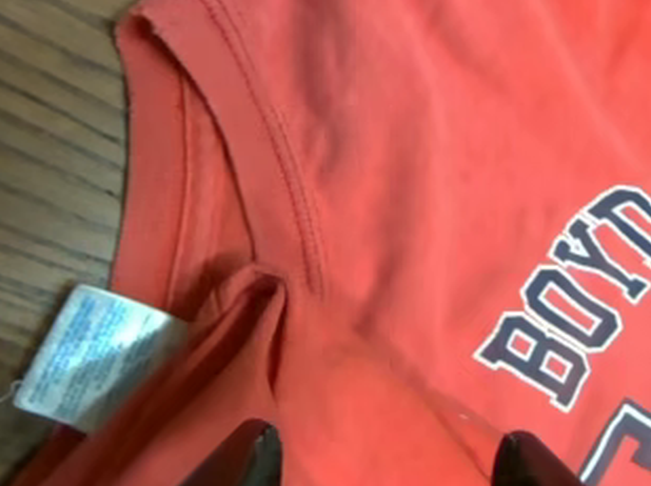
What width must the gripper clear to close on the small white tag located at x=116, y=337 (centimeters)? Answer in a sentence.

The real-world width of the small white tag located at x=116, y=337 is close to 2.4 cm.

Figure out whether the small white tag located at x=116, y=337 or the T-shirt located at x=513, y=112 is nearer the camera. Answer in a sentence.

Between the T-shirt located at x=513, y=112 and the small white tag located at x=116, y=337, the one more in the foreground is the small white tag.

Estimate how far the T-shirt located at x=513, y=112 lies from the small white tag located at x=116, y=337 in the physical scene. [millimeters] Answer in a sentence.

The Euclidean distance from the small white tag located at x=116, y=337 to the T-shirt located at x=513, y=112 measures 142 mm.

